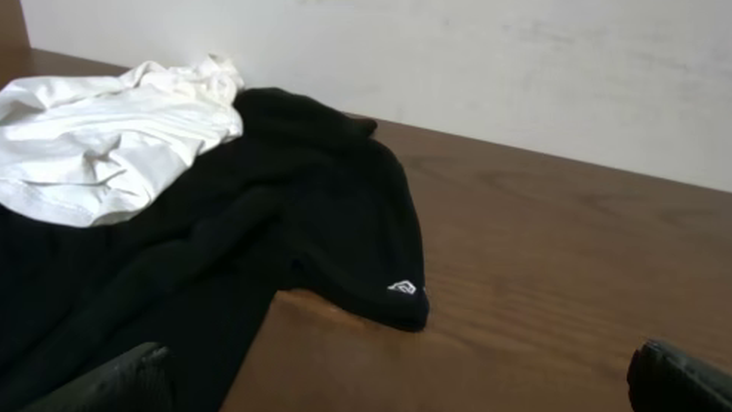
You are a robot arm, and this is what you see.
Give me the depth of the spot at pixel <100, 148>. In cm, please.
39.3 centimetres.
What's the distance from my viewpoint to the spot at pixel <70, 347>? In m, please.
0.262 metres.
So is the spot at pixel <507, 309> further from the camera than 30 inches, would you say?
No.
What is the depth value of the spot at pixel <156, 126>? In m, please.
0.460 metres.
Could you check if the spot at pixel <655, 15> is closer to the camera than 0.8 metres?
Yes.
